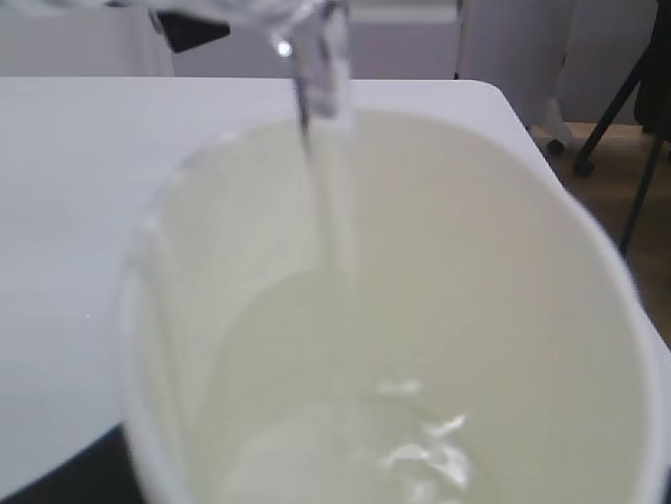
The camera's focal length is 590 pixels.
1. Tell me if pixel <92, 315> is nearer to the camera than 0.6 meters. Yes or no?
yes
2. Give the depth of pixel <579, 33> relative to the camera. I need it in meters.
1.99
3. Depth-wise, how much farther is pixel <468, 74> than pixel <155, 51>, in meters?
0.47
4. how far pixel <109, 255> from pixel <92, 315>
I need it in meters.
0.05
5. How much distance separates the camera from pixel <96, 502>, in meters?
0.07
6. What's the distance to pixel <669, 257> from the camera position, in meters?
1.71
7. What's the range from the camera to pixel <109, 255>, in meters?
0.35
8. Distance between pixel <669, 257> and pixel <96, 502> please
I need it in meters.
1.92
